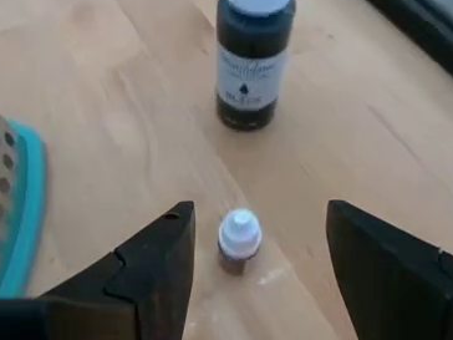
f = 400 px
1. Is the white cap seen at (239, 228) down or up from the black bottle as it appears in the image?
Down
2. Would the fingertips overshoot the black bottle if the gripper advanced 5.8 centimetres?
No
3. If we drive the gripper forward 8 centimetres, do the fingertips go past the point where they'd be even with the white cap seen at (239, 228)?
Yes
